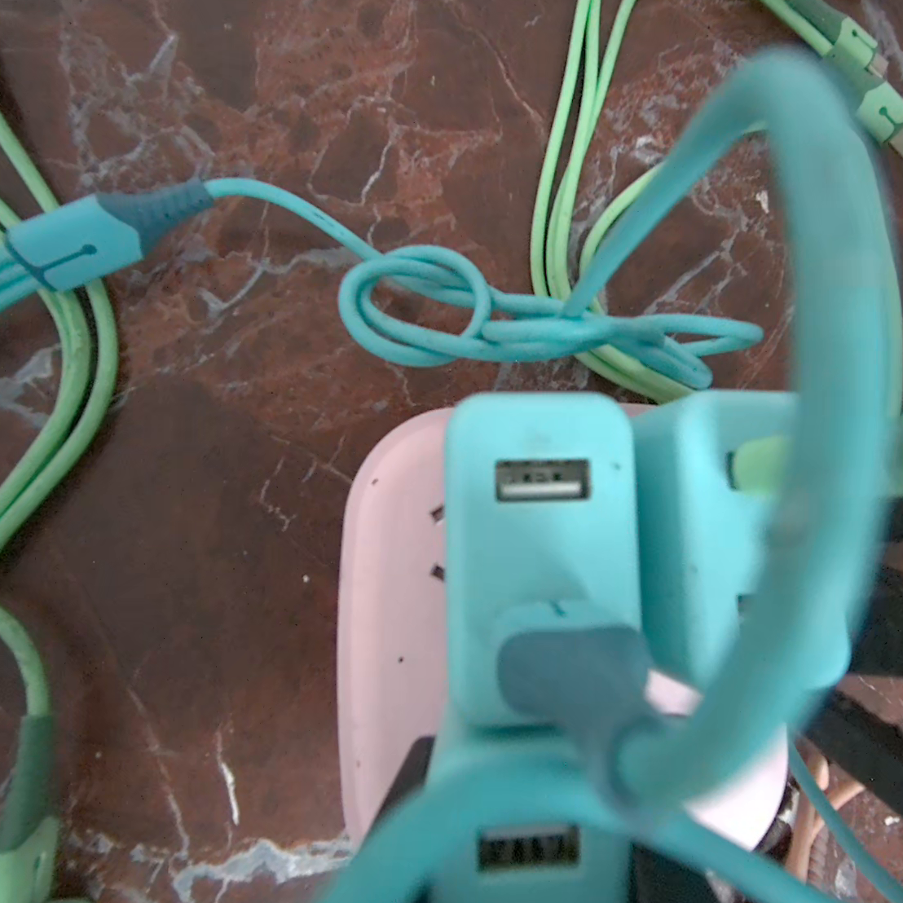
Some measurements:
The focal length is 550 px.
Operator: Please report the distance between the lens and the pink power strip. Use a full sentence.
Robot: Along the camera's viewing axis, the pink power strip is 11.0 centimeters out.
